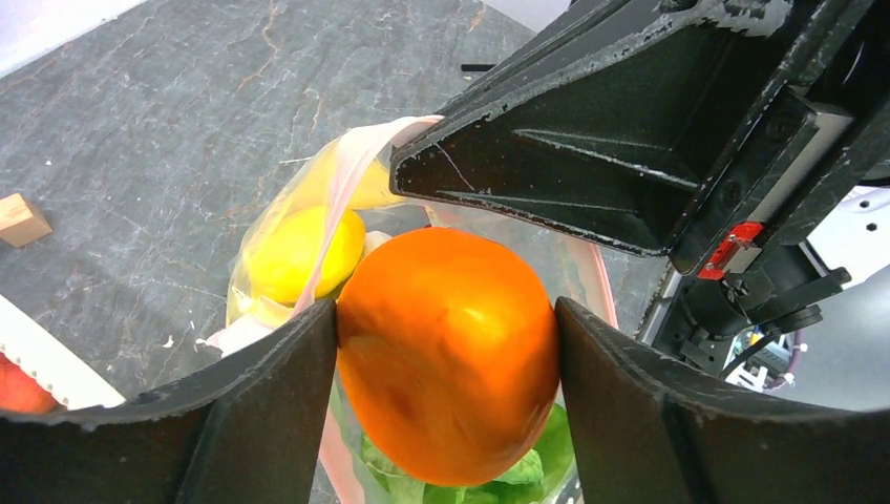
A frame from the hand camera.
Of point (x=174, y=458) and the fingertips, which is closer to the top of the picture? The fingertips are closer to the top edge than point (x=174, y=458).
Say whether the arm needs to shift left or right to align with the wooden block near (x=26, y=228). Compared with the jaws, the wooden block near (x=26, y=228) is off to the left.
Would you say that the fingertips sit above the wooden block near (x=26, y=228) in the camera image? No.
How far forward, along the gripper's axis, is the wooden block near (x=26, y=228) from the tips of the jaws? Counting only the direction the gripper points, the wooden block near (x=26, y=228) is ahead of the jaw tips by 7.5in.
